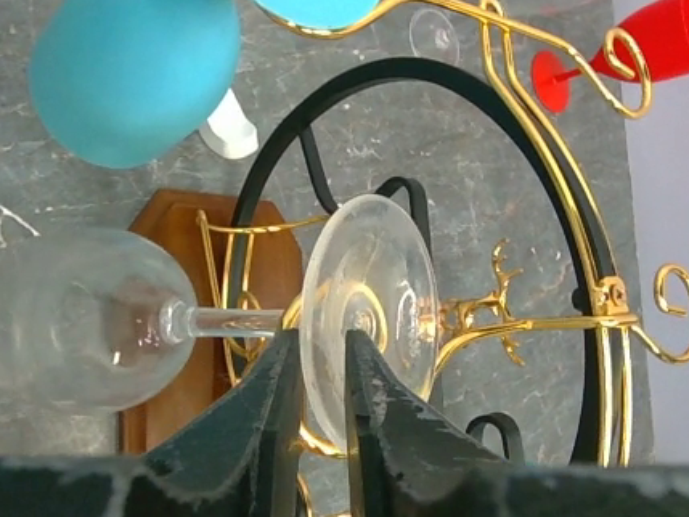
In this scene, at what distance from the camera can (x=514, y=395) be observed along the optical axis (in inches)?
25.09

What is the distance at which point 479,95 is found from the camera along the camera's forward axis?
25.7 centimetres

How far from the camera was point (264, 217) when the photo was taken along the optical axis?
0.458 m

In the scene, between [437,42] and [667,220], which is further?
[667,220]

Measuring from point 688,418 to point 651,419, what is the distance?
2.32 inches

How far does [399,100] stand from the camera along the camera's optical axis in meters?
0.577

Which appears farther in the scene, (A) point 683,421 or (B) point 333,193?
(A) point 683,421

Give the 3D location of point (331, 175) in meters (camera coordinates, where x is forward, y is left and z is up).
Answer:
(0.518, 0.011, 0.068)

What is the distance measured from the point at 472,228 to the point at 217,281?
0.991ft

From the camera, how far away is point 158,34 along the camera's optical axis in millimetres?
234

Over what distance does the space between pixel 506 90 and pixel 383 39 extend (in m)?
0.354

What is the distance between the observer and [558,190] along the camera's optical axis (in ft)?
0.747

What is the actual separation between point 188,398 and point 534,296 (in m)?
0.414

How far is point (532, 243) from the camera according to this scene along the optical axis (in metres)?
0.683

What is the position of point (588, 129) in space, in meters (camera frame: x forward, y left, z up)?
(0.782, -0.303, 0.161)

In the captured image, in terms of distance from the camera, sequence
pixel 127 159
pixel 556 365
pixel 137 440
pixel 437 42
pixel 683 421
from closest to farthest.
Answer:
1. pixel 127 159
2. pixel 137 440
3. pixel 437 42
4. pixel 556 365
5. pixel 683 421

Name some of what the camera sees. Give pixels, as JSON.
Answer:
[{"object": "clear wine glass", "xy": [65, 317]}]

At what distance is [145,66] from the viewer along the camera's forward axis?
240 millimetres
